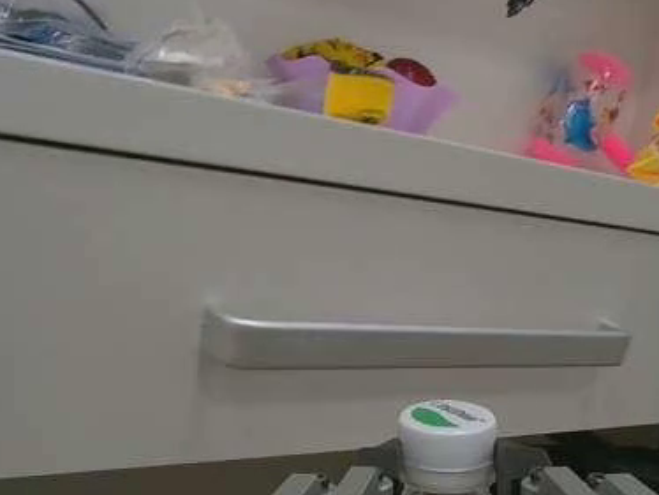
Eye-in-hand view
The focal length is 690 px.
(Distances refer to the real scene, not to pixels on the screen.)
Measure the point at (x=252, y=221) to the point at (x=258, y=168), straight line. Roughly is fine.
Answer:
Roughly 2 cm.
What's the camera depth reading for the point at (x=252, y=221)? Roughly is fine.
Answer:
About 26 cm from the camera.
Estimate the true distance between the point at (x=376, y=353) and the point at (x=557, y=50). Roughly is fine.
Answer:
82 cm or so.
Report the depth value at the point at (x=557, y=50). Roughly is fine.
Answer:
Its depth is about 97 cm.
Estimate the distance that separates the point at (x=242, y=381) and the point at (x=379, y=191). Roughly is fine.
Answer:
~9 cm
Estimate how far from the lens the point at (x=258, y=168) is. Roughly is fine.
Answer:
The point at (x=258, y=168) sits about 26 cm away.
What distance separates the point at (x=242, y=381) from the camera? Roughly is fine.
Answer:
The depth is 27 cm.
